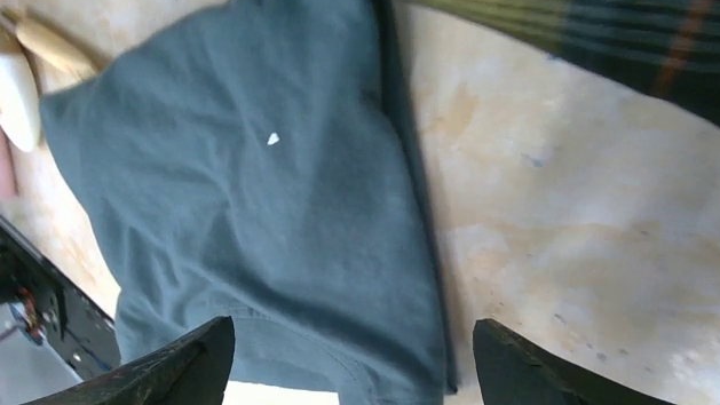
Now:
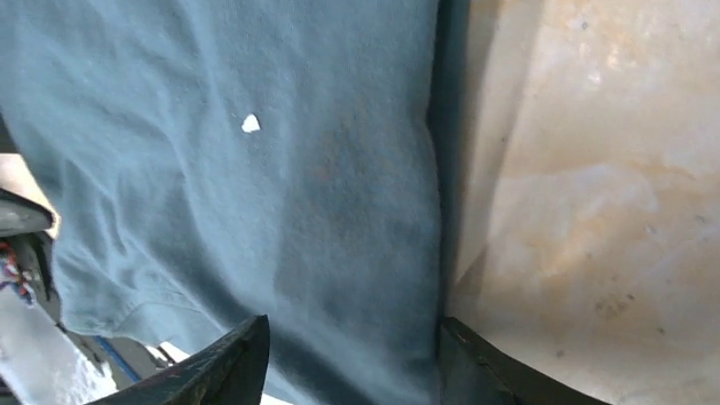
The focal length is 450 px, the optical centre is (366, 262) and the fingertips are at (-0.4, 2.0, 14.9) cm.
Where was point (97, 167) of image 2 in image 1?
[155, 224]
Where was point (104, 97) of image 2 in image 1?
[165, 161]
